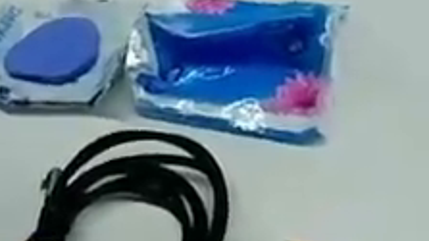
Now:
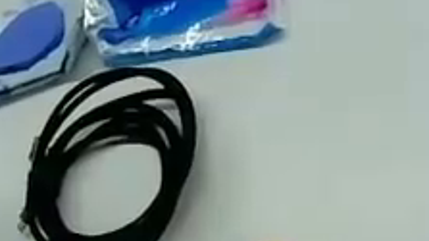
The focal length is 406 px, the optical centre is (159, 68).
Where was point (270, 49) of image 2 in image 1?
[311, 148]
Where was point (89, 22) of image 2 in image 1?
[131, 63]
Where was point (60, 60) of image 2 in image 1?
[91, 91]
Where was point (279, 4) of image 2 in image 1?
[328, 107]
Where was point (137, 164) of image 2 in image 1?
[156, 230]
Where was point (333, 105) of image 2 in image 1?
[354, 224]
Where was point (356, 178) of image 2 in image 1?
out of view
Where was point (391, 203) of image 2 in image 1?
out of view
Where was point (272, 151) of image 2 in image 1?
out of view
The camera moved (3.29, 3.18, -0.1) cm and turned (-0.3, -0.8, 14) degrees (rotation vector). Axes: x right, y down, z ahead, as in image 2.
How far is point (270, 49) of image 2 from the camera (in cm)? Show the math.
In image 1: (311, 148)
Lens distortion: too large to triangulate
Estimated depth ≈ 20.3 cm
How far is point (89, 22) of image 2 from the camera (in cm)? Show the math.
In image 1: (131, 63)
Lens distortion: small
Corrected for the turn = (131, 63) rotated by (0.3, 0.8, -14) degrees = (136, 67)
Shift in x = 136 - 89 = 47 px
Pixels from centre = 136 - 159 = -23 px
Depth = (focal length · move right - pixels from centre · move ahead) / shift = (406 · 3.29 - (-23) · (-0.1)) / 47 = (1335.74 - 2.3) / 47 = 1333.44 / 47 = 28.4 cm
